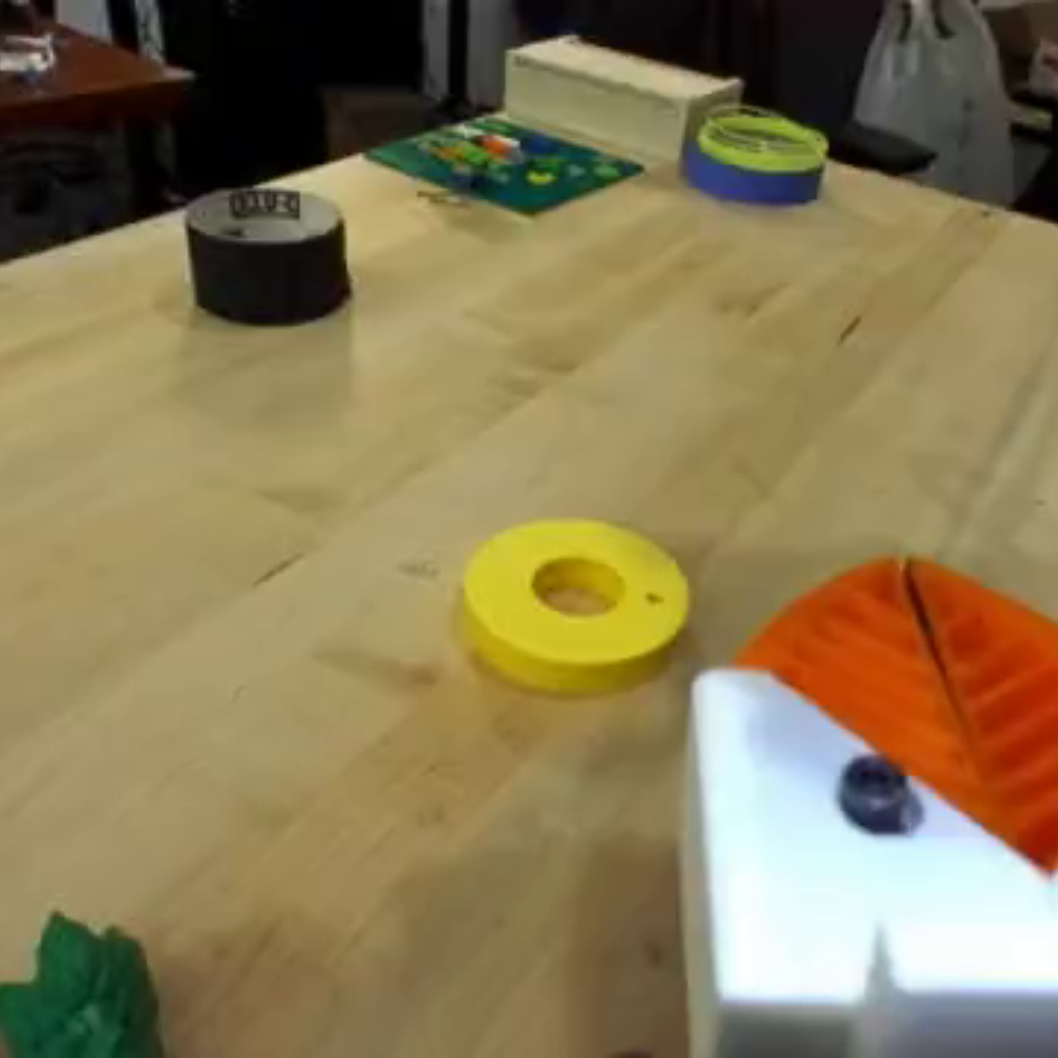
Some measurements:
[INFO] width of the black tape roll in scene (centimetres): 8
[INFO] the vegetable observed depth (centimetres): 26
